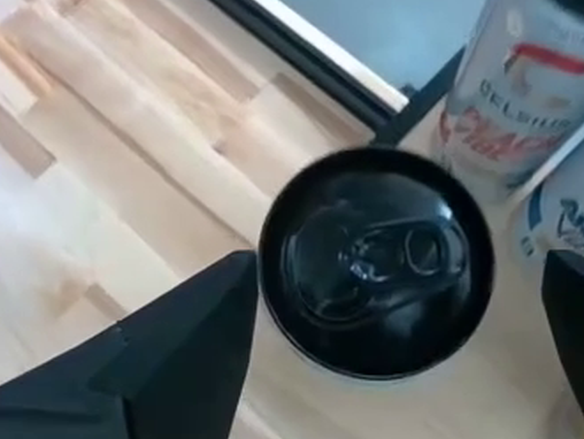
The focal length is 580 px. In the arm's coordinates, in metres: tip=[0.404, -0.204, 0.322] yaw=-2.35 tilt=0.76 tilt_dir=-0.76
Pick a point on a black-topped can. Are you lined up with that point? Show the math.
Black-topped can: at (376, 261)
Spot straight below the gripper: (406, 304)
Error right in the picture ≈ -0.007 m
Error up in the picture ≈ 0.010 m
Picture right, in the arm's axes = (cos(yaw), sin(yaw)) = (cos(-2.35), sin(-2.35)) = (-0.703, -0.711)
Picture up, in the arm's axes = (-sin(yaw), cos(yaw)) = (0.711, -0.703)
Move = error right * picture right + error up * picture up = -0.007 * (-0.703, -0.711) + 0.010 * (0.711, -0.703) = (0.012, -0.002) m
Goal = tip + move = (0.404, -0.204) + (0.012, -0.002) = (0.416, -0.206) m
Length of the move = sqrt(0.012^2 + (-0.002)^2) = 0.012 m
Lined up (within 0.02 m)? 0.012 < 0.02, so yes
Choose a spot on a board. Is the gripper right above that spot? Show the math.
Board: at (507, 434)
Spot straight below the gripper: (406, 304)
Error right in the picture ≈ 0.056 m
Error up in the picture ≈ -0.031 m
Picture right, in the arm's axes = (cos(yaw), sin(yaw)) = (cos(-2.35), sin(-2.35)) = (-0.703, -0.711)
Picture up, in the arm's axes = (-sin(yaw), cos(yaw)) = (0.711, -0.703)
Move = error right * picture right + error up * picture up = 0.056 * (-0.703, -0.711) + (-0.031) * (0.711, -0.703) = (-0.061, -0.018) m
Goal = tip + move = (0.404, -0.204) + (-0.061, -0.018) = (0.343, -0.222) m
Length of the move = sqrt((-0.061)^2 + (-0.018)^2) = 0.064 m
Lined up (within 0.02 m)? 0.064 >= 0.02, so no
